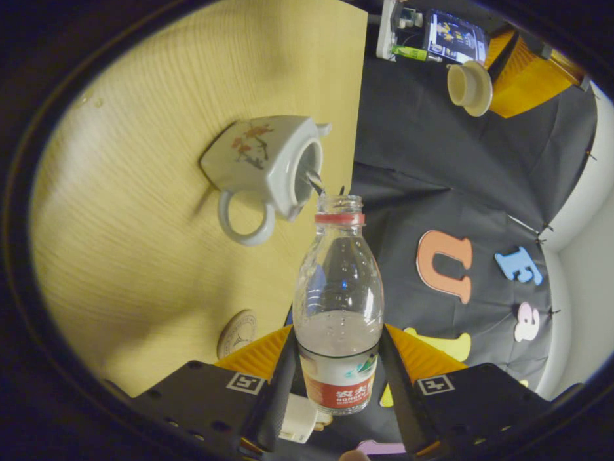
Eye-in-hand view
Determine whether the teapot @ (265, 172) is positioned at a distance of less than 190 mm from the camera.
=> Yes.
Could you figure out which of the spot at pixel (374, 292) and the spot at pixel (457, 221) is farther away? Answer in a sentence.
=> Checking the spot at pixel (374, 292) against the spot at pixel (457, 221), the farther from the camera turns out to be the spot at pixel (457, 221).
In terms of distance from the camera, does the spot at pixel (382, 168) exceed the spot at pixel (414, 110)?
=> Yes.
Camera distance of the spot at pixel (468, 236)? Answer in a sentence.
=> The photo places the spot at pixel (468, 236) at a depth of 796 mm.
